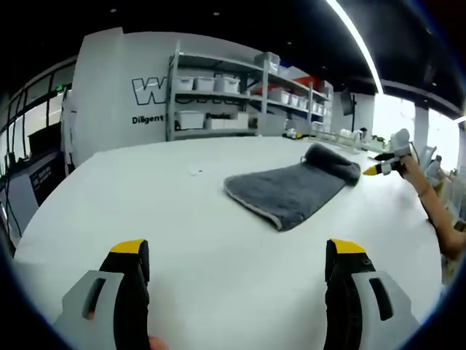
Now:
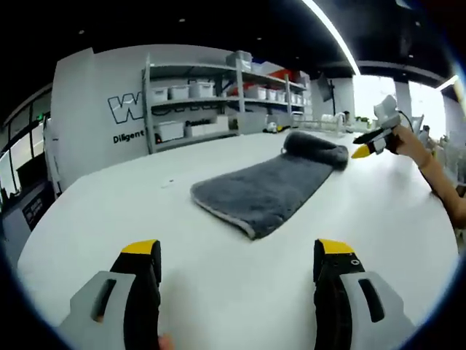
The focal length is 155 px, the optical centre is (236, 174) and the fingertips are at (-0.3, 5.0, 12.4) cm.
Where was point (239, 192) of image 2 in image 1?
[267, 191]
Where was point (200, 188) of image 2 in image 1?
[232, 182]
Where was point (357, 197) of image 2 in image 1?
[365, 212]
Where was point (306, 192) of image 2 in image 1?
[321, 199]
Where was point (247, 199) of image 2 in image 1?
[275, 198]
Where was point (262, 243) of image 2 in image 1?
[284, 236]
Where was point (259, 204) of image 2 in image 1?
[284, 204]
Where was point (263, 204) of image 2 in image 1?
[287, 204]
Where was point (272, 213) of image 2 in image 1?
[295, 212]
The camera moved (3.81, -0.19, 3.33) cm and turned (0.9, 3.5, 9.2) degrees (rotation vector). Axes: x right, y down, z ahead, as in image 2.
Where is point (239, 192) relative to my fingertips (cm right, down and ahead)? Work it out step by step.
In image 1: (267, 191)
Lens distortion: small
Corrected for the turn = (267, 191) rotated by (-0.9, -3.5, -9.2) degrees = (260, 189)
Disparity in x = 260 - 239 = 21 px
Pixels from centre = 260 - 236 = 24 px
Depth = (focal length * move right - pixels from centre * move ahead) / disparity = (155 * 3.81 - 24 * 3.33) / 21 = (590.55 - 79.92) / 21 = 510.63 / 21 = 24.3 cm
Right of the camera = (x - centre x) * depth / focal length = (239 - 236) * 24.3 / 155 = 0.5 cm
Down from the camera = (y - centre y) * depth / focal length = (192 - 174) * 24.3 / 155 = 2.8 cm
Offset = (right, down, depth) - fingertips = (0.5, 2.8, 24.3) - (-0.3, 5.0, 12.4) = (0.8, -2.2, 11.9) cm
Between the fingers? no
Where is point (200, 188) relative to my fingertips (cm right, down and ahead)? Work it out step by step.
In image 1: (232, 182)
Lens distortion: small
Corrected for the turn = (232, 182) rotated by (-0.9, -3.5, -9.2) degrees = (224, 186)
Disparity in x = 224 - 200 = 24 px
Pixels from centre = 224 - 236 = -12 px
Depth = (focal length * move right - pixels from centre * move ahead) / disparity = (155 * 3.81 - (-12) * 3.33) / 24 = (590.55 - (-39.96)) / 24 = 630.51 / 24 = 26.3 cm
Right of the camera = (x - centre x) * depth / focal length = (200 - 236) * 26.3 / 155 = -6.1 cm
Down from the camera = (y - centre y) * depth / focal length = (188 - 174) * 26.3 / 155 = 2.4 cm
Offset = (right, down, depth) - fingertips = (-6.1, 2.4, 26.3) - (-0.3, 5.0, 12.4) = (-5.8, -2.6, 13.9) cm
Between the fingers? no
